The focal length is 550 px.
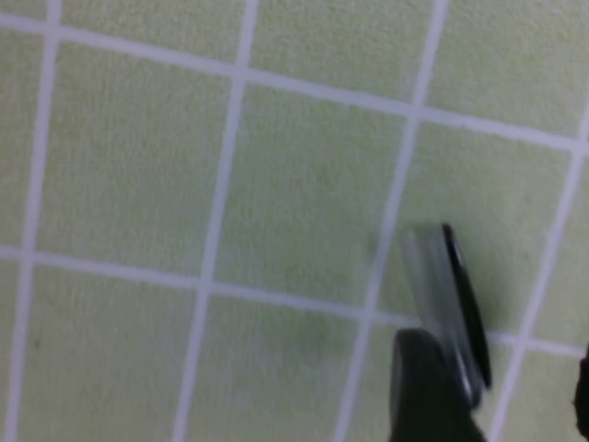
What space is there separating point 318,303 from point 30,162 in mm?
72

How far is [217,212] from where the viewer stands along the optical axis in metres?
0.127

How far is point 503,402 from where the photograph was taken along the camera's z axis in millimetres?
141

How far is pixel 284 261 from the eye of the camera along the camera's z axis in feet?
0.426

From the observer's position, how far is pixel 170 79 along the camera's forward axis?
120mm

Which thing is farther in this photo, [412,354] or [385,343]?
[385,343]

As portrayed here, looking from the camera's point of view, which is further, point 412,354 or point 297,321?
point 297,321

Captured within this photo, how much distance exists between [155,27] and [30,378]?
0.281ft

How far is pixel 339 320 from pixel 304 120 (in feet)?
0.159

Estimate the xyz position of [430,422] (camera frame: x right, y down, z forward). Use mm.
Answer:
(19, 26, 76)

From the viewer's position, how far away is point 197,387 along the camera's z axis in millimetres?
135

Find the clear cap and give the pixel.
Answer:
(444,309)

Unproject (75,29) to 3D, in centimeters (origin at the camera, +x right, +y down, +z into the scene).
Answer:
(-4.5, -4.2, 11.7)

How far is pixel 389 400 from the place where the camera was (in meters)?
0.139

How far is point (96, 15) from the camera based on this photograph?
0.383 ft

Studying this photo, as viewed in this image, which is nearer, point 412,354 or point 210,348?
point 412,354

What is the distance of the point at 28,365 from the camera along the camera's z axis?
131 mm

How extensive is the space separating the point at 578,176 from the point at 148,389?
0.371 ft
